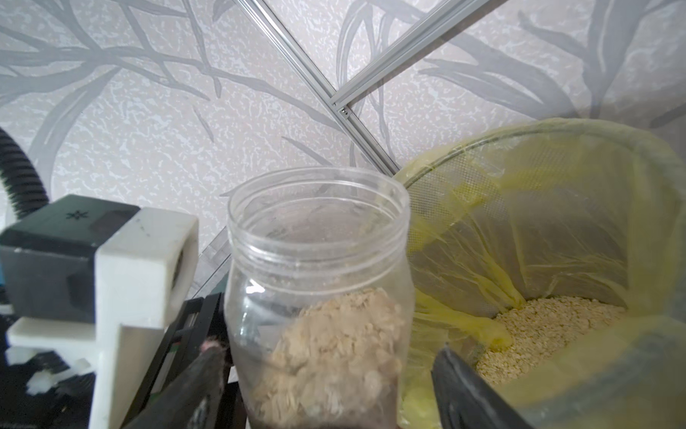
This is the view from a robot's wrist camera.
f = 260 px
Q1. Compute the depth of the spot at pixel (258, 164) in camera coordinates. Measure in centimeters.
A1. 56.6 centimeters.

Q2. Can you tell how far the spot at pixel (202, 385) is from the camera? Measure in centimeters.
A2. 7.6 centimeters.

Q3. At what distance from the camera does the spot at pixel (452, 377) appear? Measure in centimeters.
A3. 8.5 centimeters.

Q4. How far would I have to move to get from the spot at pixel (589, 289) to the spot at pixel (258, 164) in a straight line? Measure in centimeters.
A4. 58.2 centimeters.

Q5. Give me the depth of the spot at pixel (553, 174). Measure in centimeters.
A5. 26.1 centimeters.

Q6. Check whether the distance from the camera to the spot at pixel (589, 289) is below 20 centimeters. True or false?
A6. False.

